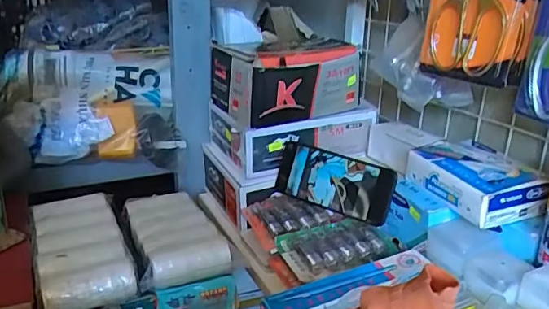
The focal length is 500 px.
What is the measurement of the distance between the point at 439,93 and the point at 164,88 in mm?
437

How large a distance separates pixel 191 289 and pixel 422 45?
411mm

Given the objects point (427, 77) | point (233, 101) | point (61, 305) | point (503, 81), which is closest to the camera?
point (61, 305)

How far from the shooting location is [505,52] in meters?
0.554

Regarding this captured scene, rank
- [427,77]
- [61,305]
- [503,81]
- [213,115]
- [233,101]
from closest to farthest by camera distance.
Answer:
[61,305] → [503,81] → [427,77] → [233,101] → [213,115]

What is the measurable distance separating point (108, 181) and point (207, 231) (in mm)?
286

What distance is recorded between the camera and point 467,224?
58.6 cm

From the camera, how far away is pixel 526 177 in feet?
1.803

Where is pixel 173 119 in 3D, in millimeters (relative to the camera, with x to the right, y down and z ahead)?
(-172, -60, 851)

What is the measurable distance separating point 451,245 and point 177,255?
31.0 cm

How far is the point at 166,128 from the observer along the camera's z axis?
31.58 inches

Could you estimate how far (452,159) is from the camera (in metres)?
0.607

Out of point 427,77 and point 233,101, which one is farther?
point 233,101

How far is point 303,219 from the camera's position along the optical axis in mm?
657

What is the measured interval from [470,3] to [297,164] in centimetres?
29.8

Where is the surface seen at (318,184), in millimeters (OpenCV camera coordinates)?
(60, 42, 684)

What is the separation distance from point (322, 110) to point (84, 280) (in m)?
0.393

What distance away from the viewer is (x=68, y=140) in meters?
0.749

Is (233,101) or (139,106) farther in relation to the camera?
(139,106)

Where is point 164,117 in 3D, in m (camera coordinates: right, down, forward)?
(-0.185, -0.062, 0.837)

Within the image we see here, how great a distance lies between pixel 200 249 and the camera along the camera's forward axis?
1.897 feet

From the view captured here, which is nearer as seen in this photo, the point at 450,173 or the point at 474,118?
the point at 450,173

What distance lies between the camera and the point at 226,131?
740 millimetres
